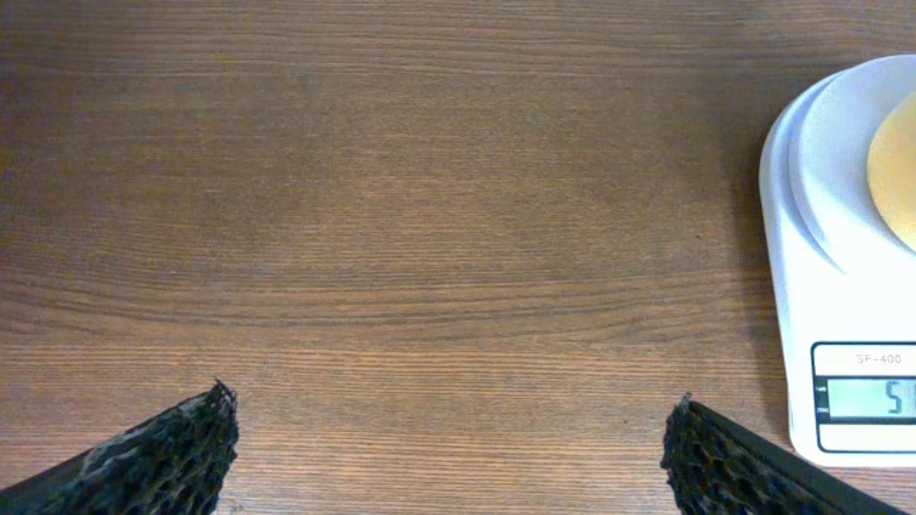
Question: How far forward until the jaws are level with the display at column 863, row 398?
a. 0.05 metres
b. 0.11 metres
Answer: b

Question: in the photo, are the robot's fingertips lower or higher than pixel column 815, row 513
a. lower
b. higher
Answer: b

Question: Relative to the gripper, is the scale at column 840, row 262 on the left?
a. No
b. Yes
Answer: a

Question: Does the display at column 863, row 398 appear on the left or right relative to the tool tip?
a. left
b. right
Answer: b

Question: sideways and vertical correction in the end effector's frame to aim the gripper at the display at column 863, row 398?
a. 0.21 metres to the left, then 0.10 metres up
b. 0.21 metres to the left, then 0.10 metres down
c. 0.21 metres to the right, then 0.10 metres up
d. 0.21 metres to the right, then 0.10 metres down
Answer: d

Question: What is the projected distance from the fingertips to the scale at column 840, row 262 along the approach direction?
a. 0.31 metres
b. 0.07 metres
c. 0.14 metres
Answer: c

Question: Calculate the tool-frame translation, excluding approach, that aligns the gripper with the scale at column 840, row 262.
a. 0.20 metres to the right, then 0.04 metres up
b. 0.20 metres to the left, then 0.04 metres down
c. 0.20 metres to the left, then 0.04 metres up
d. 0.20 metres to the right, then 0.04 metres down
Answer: d

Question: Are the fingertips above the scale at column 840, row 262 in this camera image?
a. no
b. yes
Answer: a

